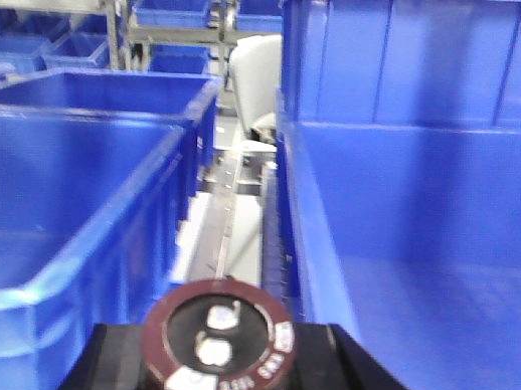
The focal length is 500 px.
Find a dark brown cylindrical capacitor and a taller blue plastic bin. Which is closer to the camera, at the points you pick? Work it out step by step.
Dark brown cylindrical capacitor: at (217, 337), depth ~ 9.4 cm
Taller blue plastic bin: at (409, 118), depth ~ 55.7 cm
Comparison: 9.4 < 55.7
Answer: dark brown cylindrical capacitor
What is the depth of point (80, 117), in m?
0.597
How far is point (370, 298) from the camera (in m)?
0.531
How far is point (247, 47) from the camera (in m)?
1.476
